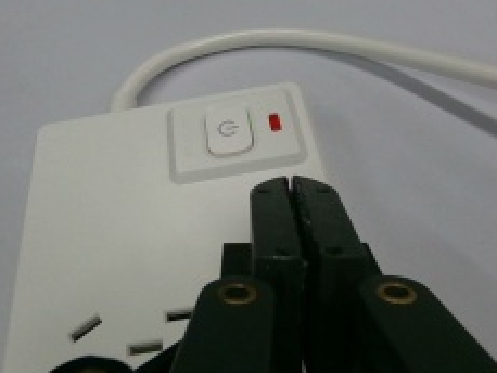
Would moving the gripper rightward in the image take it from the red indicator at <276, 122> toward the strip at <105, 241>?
no
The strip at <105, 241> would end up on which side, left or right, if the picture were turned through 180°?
right
